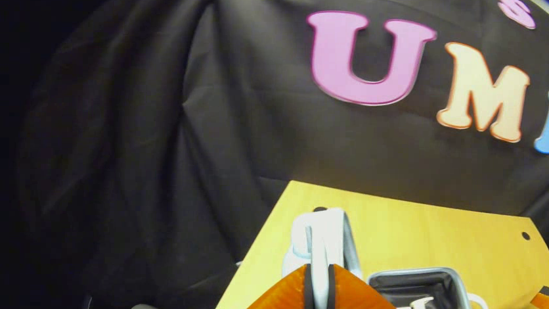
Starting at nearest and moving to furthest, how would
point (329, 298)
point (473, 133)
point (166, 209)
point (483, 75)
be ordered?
1. point (329, 298)
2. point (483, 75)
3. point (473, 133)
4. point (166, 209)

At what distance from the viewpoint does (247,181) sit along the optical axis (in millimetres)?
790

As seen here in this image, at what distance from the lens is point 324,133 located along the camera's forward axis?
1.981ft

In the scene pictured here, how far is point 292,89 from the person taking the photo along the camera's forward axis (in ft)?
1.896

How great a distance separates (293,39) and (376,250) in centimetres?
67.6

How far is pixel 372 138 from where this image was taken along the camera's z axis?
1.824 ft

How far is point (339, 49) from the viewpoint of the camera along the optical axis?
18.81 inches

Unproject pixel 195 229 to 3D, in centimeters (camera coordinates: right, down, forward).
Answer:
(-34.0, 32.8, 76.9)

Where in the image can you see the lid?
(327, 237)

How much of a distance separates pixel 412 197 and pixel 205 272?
0.943 m

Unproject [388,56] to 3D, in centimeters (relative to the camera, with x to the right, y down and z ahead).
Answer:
(27.4, -30.5, 43.9)

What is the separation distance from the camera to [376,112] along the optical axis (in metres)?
0.517

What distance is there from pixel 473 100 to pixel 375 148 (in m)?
0.357

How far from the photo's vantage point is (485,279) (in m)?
0.226

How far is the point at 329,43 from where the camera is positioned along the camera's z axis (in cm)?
47.8

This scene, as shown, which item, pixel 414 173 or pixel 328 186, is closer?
pixel 414 173

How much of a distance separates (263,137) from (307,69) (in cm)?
28.0

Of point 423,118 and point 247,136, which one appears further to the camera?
point 247,136
